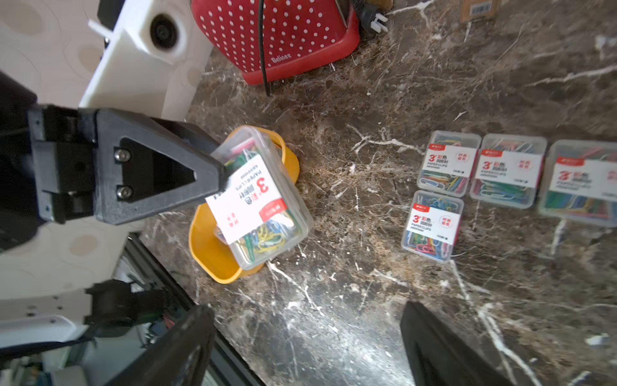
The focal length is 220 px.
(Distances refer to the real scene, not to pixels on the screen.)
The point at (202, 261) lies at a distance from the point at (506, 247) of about 42.6 centimeters.
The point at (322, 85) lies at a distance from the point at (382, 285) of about 33.7 centimeters.
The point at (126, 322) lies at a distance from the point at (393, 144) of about 57.1 centimeters.
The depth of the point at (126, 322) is 41.7 centimeters.
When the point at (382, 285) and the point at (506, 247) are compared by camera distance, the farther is the point at (382, 285).
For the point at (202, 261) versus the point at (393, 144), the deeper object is the point at (202, 261).
